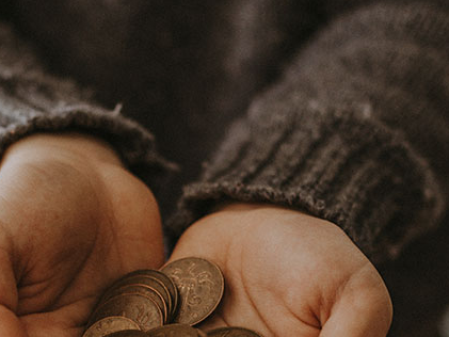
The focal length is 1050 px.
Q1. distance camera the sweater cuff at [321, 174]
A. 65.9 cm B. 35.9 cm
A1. B. 35.9 cm

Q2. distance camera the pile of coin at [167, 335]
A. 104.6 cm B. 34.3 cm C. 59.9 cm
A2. B. 34.3 cm

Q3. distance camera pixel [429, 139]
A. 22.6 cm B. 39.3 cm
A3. B. 39.3 cm

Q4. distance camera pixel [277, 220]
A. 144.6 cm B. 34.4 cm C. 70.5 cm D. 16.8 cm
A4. B. 34.4 cm

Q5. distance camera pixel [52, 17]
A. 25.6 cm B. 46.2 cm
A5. B. 46.2 cm

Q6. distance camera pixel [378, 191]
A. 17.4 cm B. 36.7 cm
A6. B. 36.7 cm

